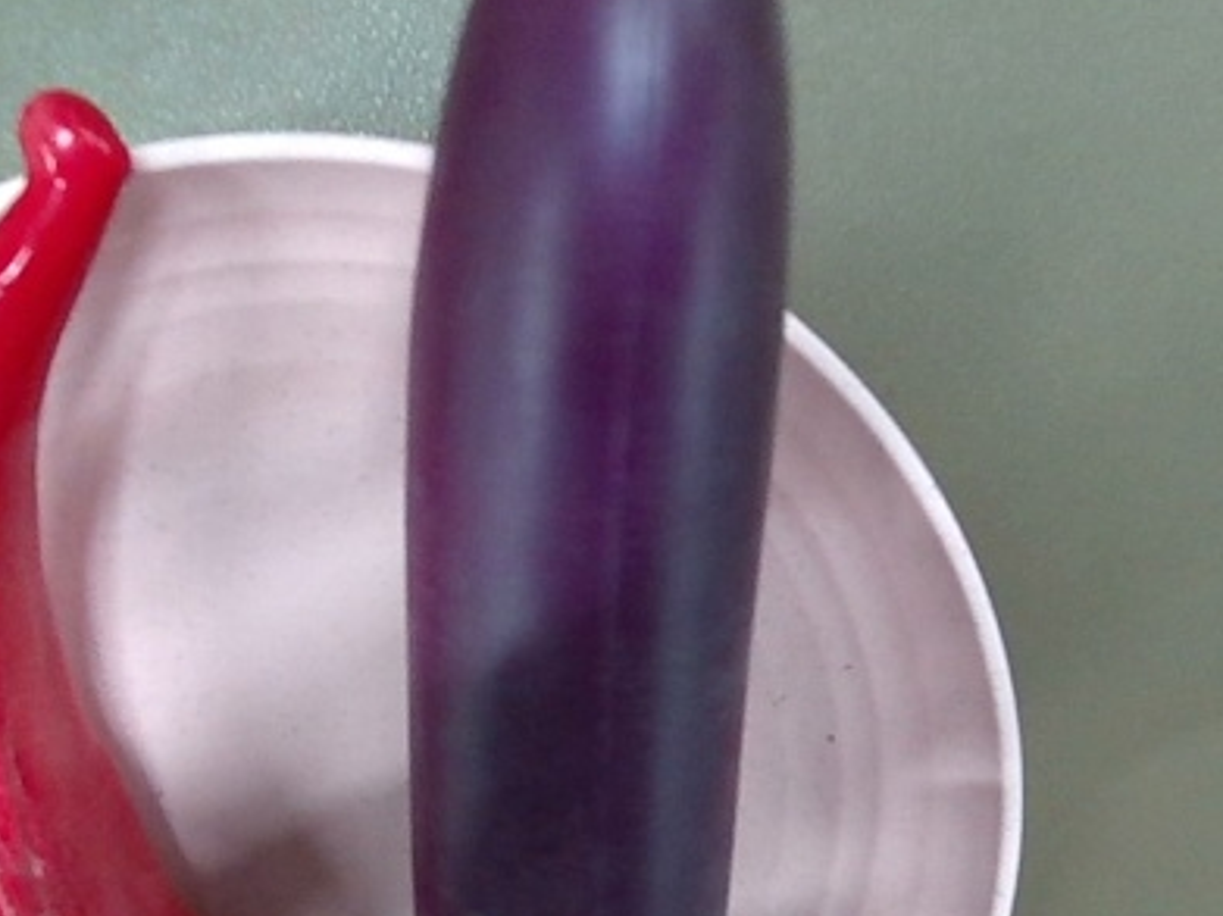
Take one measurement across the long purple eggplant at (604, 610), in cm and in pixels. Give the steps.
Real size ~ 3.6 cm
Edges: (412, 599), (749, 620)
Size in the image = sqrt((749 - 412)**2 + (620 - 599)**2) = 338 px
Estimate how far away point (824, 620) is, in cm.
17.9
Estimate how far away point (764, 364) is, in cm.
12.1
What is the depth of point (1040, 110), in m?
0.173
